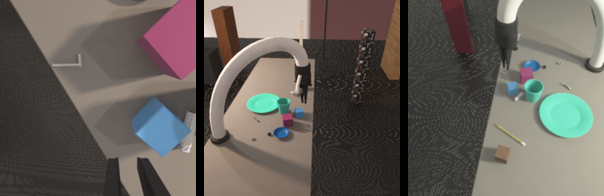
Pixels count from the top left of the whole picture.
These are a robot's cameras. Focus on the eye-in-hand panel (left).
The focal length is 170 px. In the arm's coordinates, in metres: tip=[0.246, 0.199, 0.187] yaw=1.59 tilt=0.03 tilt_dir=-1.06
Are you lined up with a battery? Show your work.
Battery: pixel (192, 125)
Where the gripper would land: (121, 109)
Offset right in the picture ≈ 0.082 m
Offset up in the picture ≈ -0.015 m
Picture right, in the arm's axes = (cos(yaw), sin(yaw)) = (cos(1.59), sin(1.59)) = (-0.019, 1.000)
Picture up, in the arm's axes = (-sin(yaw), cos(yaw)) = (-1.000, -0.019)
Move = offset right * picture right + offset up * picture up = 0.082 * (-0.019, 1.000) + (-0.015) * (-1.000, -0.019) = (0.013, 0.082) m
Goal = tip + move = (0.246, 0.199) + (0.013, 0.082) = (0.259, 0.281) m
Distance to move = sqrt(0.013^2 + 0.082^2) = 0.083 m
Lined up (within 0.02 m)? 0.083 >= 0.02, so no
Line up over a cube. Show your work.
Cube: pixel (159, 127)
Where the gripper would land: (121, 109)
Offset right in the picture ≈ 0.037 m
Offset up in the picture ≈ -0.006 m
Picture right, in the arm's axes = (cos(yaw), sin(yaw)) = (cos(1.59), sin(1.59)) = (-0.019, 1.000)
Picture up, in the arm's axes = (-sin(yaw), cos(yaw)) = (-1.000, -0.019)
Move = offset right * picture right + offset up * picture up = 0.037 * (-0.019, 1.000) + (-0.006) * (-1.000, -0.019) = (0.005, 0.037) m
Goal = tip + move = (0.246, 0.199) + (0.005, 0.037) = (0.251, 0.236) m
Distance to move = sqrt(0.005^2 + 0.037^2) = 0.037 m
Lined up already (within 0.02 m)? 0.037 >= 0.02, so no
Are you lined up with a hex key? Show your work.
Hex key: pixel (70, 64)
Where the gripper would land: (121, 109)
Offset right in the picture ≈ -0.060 m
Offset up in the picture ≈ 0.058 m
Picture right, in the arm's axes = (cos(yaw), sin(yaw)) = (cos(1.59), sin(1.59)) = (-0.019, 1.000)
Picture up, in the arm's axes = (-sin(yaw), cos(yaw)) = (-1.000, -0.019)
Move = offset right * picture right + offset up * picture up = -0.060 * (-0.019, 1.000) + 0.058 * (-1.000, -0.019) = (-0.057, -0.061) m
Goal = tip + move = (0.246, 0.199) + (-0.057, -0.061) = (0.189, 0.138) m
Distance to move = sqrt((-0.057)^2 + (-0.061)^2) = 0.083 m
Lined up (within 0.02 m)? 0.083 >= 0.02, so no
